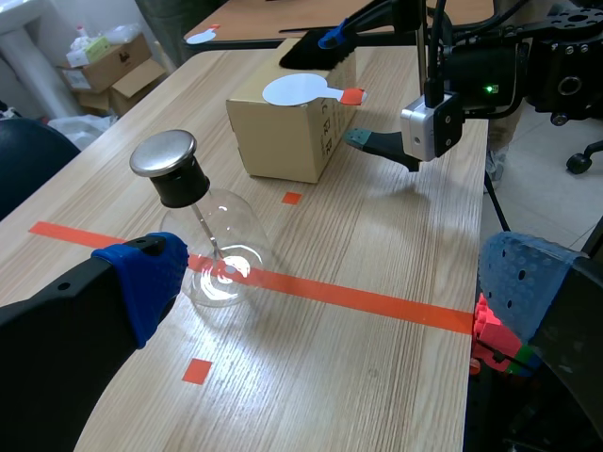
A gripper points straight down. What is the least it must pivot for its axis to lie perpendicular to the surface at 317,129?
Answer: 88°
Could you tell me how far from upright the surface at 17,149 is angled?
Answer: 39°
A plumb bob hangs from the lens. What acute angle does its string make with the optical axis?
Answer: 44°
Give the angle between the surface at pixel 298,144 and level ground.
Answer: 89°
